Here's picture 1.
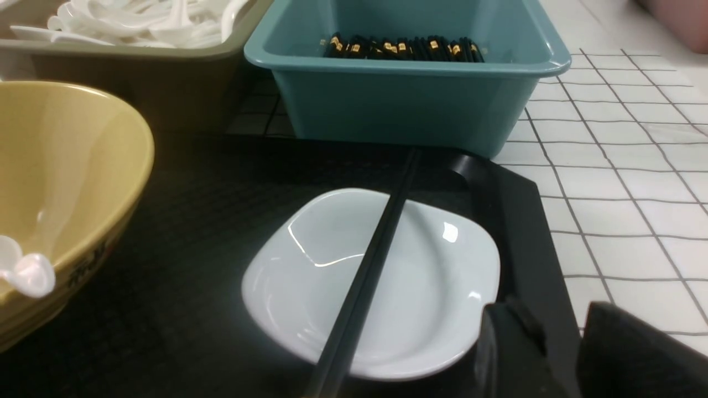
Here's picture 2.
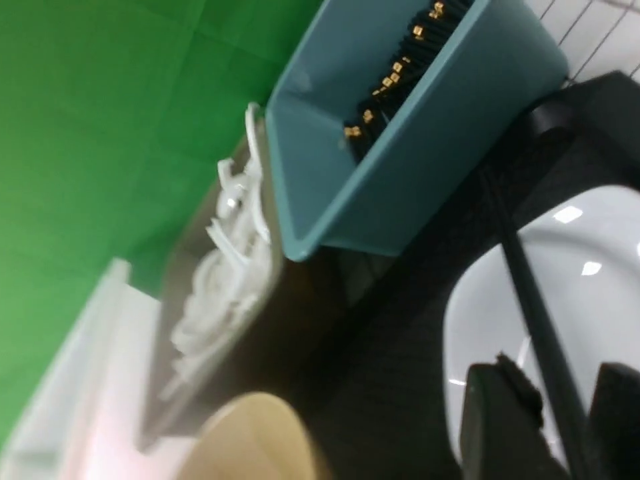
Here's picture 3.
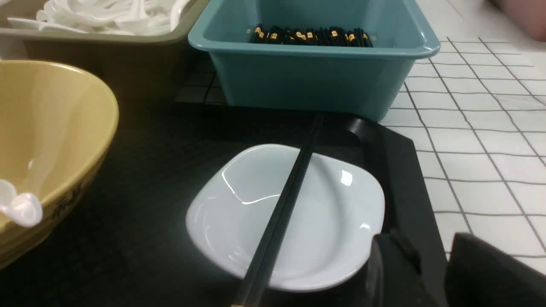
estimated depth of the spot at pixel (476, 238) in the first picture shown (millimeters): 295
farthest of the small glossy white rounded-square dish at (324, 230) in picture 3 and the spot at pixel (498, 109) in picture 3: spot at pixel (498, 109) in picture 3
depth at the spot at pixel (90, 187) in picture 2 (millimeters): 699
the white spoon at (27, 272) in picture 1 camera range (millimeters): 198
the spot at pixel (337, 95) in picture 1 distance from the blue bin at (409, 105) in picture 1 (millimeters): 54
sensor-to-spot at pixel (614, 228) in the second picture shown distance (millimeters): 267
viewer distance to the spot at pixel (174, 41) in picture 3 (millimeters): 366
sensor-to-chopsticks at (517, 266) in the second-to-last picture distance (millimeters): 306
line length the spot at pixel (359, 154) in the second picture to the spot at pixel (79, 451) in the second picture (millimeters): 363
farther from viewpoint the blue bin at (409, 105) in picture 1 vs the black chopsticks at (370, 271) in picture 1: blue bin
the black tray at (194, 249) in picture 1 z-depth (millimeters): 330
